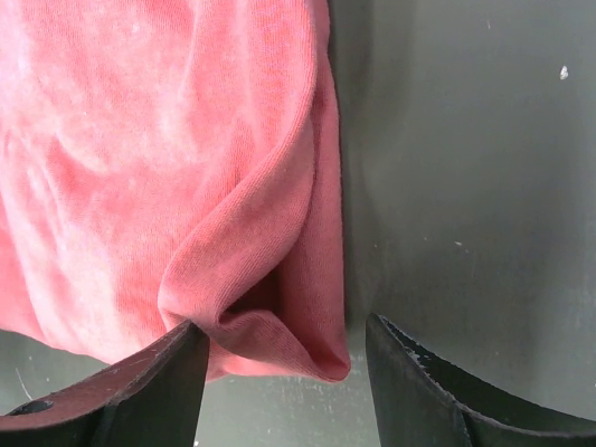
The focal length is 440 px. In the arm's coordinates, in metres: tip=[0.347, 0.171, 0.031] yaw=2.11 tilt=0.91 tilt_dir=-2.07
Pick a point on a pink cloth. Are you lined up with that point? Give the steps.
Pink cloth: at (145, 136)
Where the gripper would land if lowered vertically: (287, 323)
Gap right in the picture ≈ -0.056 m
Gap up in the picture ≈ 0.065 m
Picture right, in the arm's axes = (cos(yaw), sin(yaw)) = (cos(2.11), sin(2.11)) = (-0.513, 0.858)
Picture up, in the arm's axes = (-sin(yaw), cos(yaw)) = (-0.858, -0.513)
Move = gap right × picture right + gap up × picture up = -0.056 × (-0.513, 0.858) + 0.065 × (-0.858, -0.513) = (-0.027, -0.081) m
Target = tip + move = (0.347, 0.171) + (-0.027, -0.081) = (0.320, 0.090) m
Distance to move = √((-0.027)² + (-0.081)²) = 0.085 m
Lined up (within 0.02 m)? 0.085 ≥ 0.02, so no
